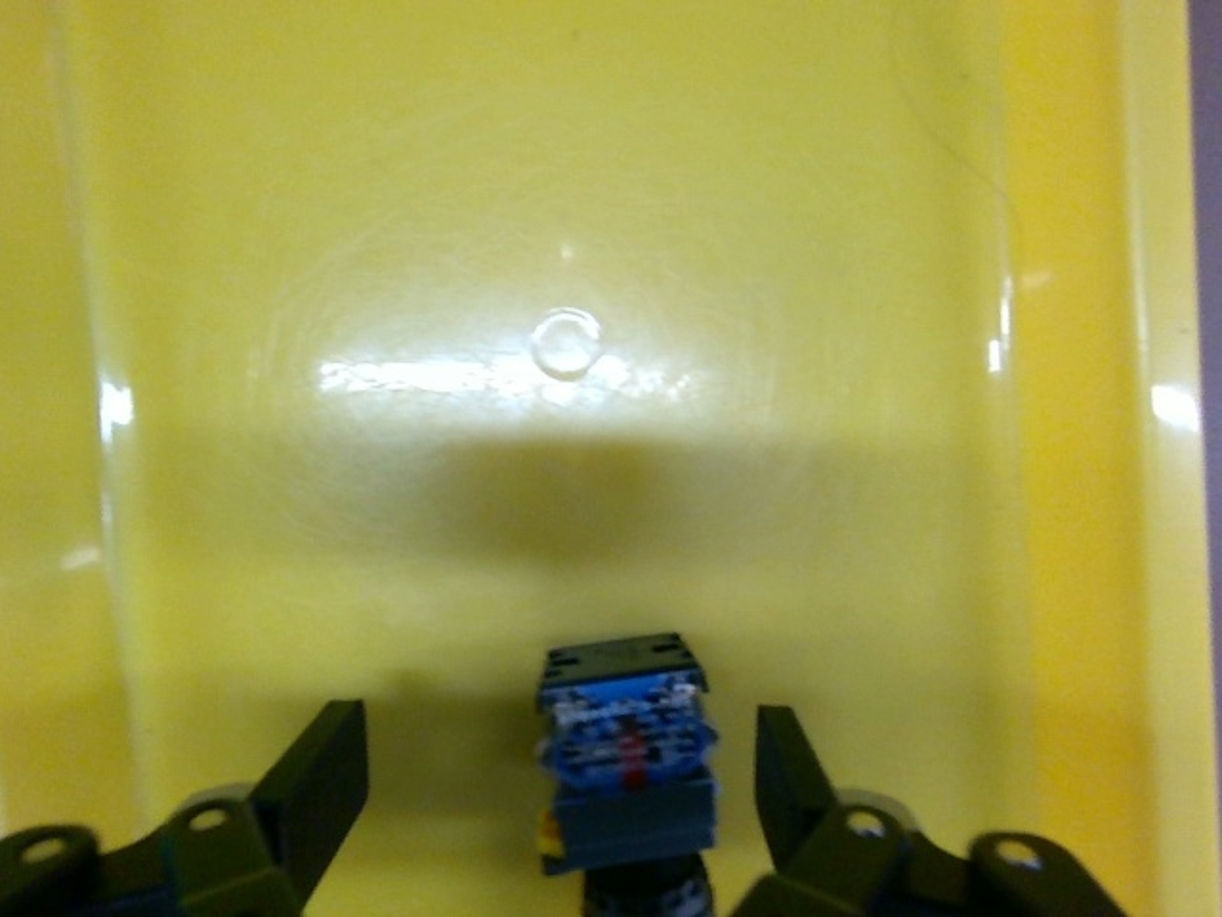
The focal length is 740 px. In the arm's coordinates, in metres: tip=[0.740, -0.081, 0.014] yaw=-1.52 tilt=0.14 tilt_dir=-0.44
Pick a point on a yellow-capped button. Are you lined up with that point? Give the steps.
Yellow-capped button: pixel (627, 755)
Going straight down, the gripper lands at: (567, 730)
Error right in the picture ≈ 0.012 m
Error up in the picture ≈ -0.001 m
Picture right, in the arm's axes = (cos(yaw), sin(yaw)) = (cos(-1.52), sin(-1.52)) = (0.051, -0.999)
Picture up, in the arm's axes = (-sin(yaw), cos(yaw)) = (0.999, 0.051)
Move = error right × picture right + error up × picture up = 0.012 × (0.051, -0.999) + (-0.001) × (0.999, 0.051) = (0.000, -0.012) m
Target = tip + move = (0.740, -0.081) + (0.000, -0.012) = (0.740, -0.093) m
Length of the move = √(0.000² + (-0.012)²) = 0.012 m
Lined up (within 0.02 m)? 0.012 < 0.02, so yes
